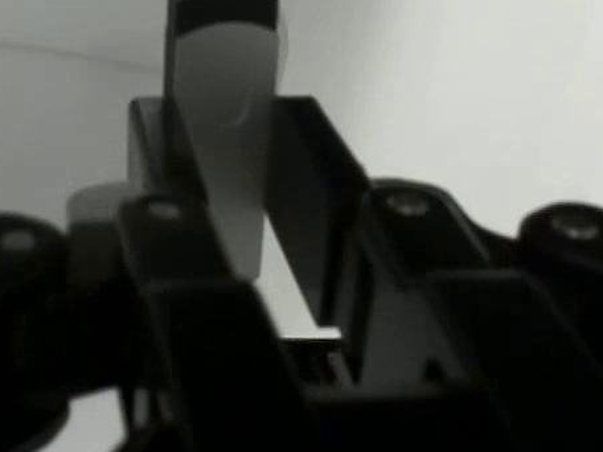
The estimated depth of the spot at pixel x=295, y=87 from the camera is 45.7 centimetres.
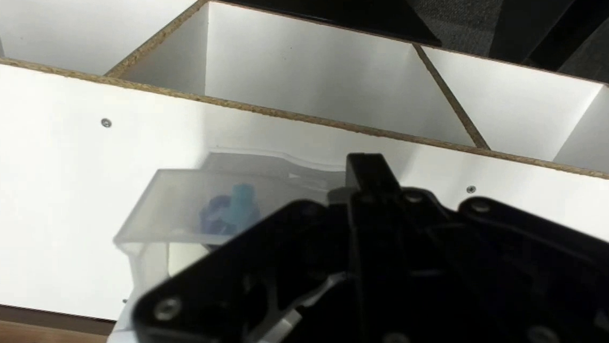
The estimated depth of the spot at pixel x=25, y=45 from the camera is 57.4 centimetres.
